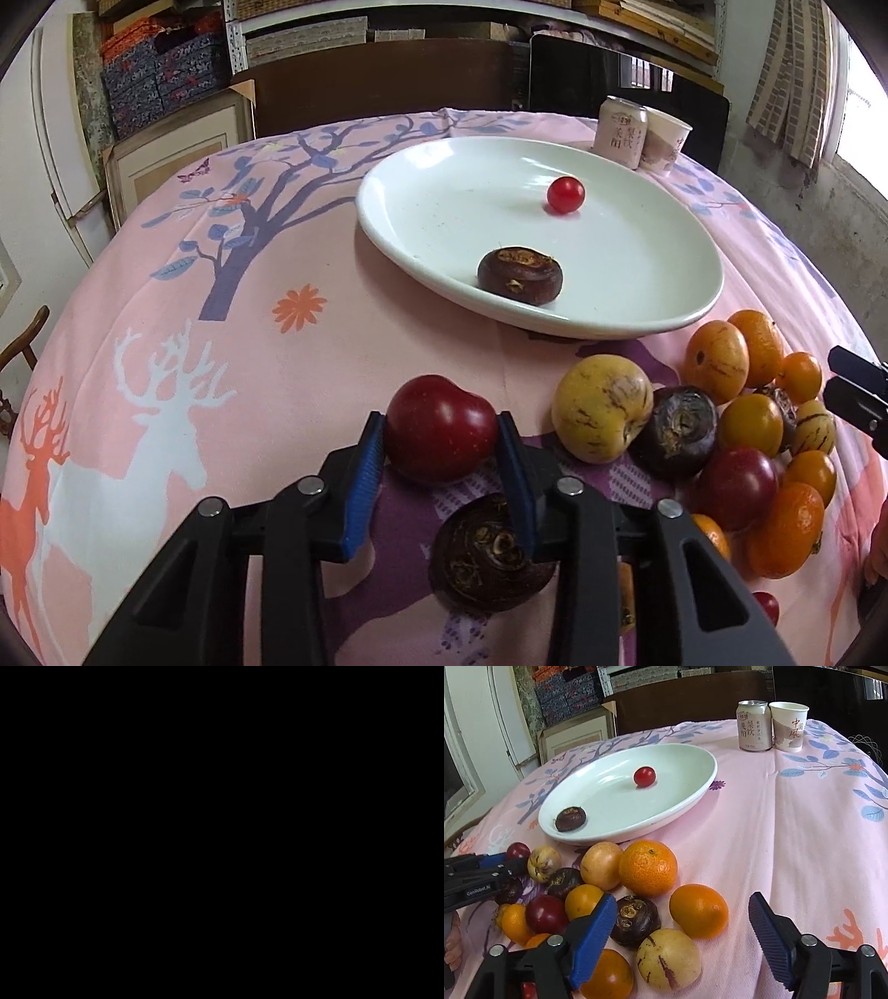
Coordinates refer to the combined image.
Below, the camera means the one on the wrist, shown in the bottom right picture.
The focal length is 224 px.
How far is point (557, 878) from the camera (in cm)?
18.8
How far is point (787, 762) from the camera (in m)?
0.31
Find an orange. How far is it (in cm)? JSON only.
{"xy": [698, 910], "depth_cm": 13.1}
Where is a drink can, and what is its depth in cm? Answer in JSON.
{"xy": [753, 726], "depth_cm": 33.8}
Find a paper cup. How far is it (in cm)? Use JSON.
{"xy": [789, 726], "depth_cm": 31.2}
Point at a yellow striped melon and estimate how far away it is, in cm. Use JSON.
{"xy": [668, 959], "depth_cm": 10.9}
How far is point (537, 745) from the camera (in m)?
1.27
